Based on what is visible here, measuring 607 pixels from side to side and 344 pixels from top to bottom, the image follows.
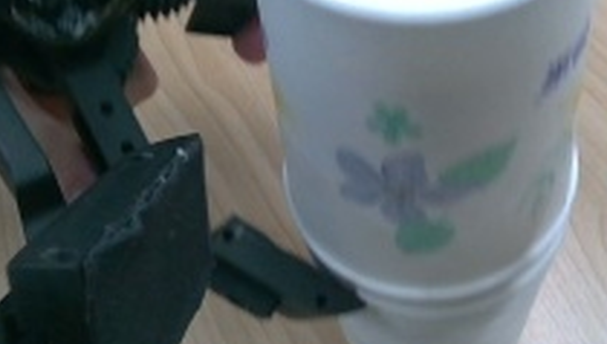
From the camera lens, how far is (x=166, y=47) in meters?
0.34

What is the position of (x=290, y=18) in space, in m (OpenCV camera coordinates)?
(-0.002, -0.024, 0.100)

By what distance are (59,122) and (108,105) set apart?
14 millimetres

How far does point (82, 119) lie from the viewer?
0.503 feet

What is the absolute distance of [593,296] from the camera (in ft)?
0.77

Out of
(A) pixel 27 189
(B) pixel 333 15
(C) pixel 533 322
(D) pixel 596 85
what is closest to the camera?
(B) pixel 333 15

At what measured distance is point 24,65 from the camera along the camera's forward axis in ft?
0.51

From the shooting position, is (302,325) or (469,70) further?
(302,325)

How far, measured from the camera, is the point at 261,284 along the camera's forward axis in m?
0.15

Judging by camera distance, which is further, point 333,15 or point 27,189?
point 27,189

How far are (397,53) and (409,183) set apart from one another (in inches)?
1.21

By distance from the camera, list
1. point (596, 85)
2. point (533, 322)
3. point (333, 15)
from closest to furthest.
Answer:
point (333, 15), point (533, 322), point (596, 85)

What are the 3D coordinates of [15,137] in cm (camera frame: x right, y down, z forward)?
(-5.9, -0.8, 14.0)

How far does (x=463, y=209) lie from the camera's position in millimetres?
121

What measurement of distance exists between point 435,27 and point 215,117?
0.759 ft

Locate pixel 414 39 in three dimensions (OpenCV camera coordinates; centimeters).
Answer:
(1.7, -2.0, 9.2)

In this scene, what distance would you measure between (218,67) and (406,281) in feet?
0.70

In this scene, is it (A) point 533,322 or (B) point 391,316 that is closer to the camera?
(B) point 391,316

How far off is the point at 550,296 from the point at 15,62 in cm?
19.8

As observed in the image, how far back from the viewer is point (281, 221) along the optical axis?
279mm

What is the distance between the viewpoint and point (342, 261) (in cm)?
14.9

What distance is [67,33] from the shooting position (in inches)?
5.88

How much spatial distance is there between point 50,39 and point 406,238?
0.09 m
